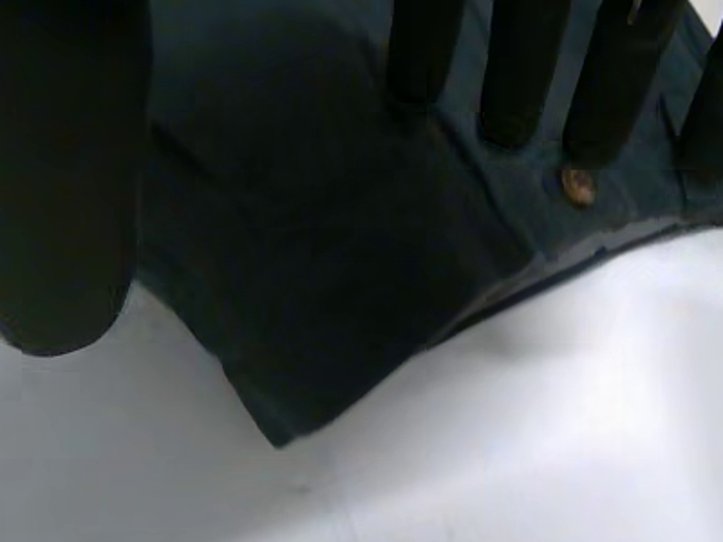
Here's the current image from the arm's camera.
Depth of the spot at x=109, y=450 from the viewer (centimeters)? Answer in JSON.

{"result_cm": 13.4}

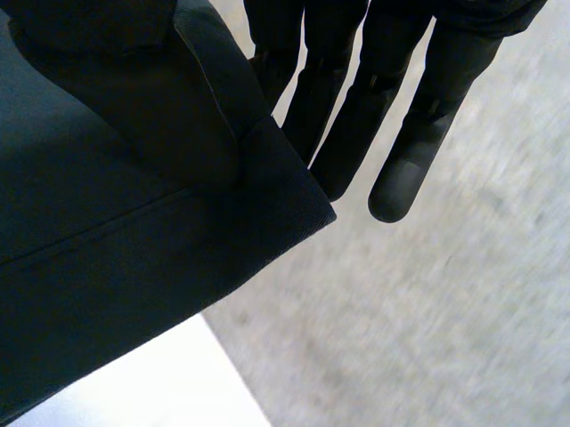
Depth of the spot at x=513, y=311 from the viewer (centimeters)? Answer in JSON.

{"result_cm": 55.6}

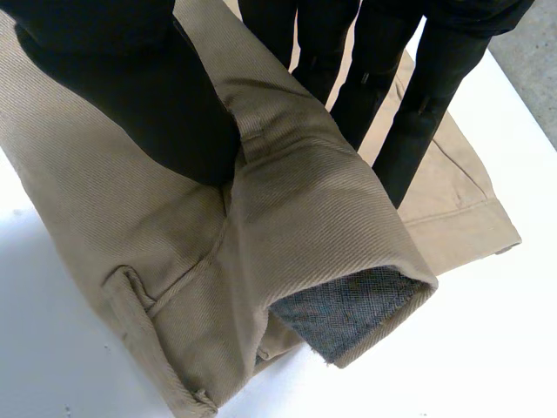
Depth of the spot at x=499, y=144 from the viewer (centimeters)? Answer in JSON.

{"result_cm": 43.3}

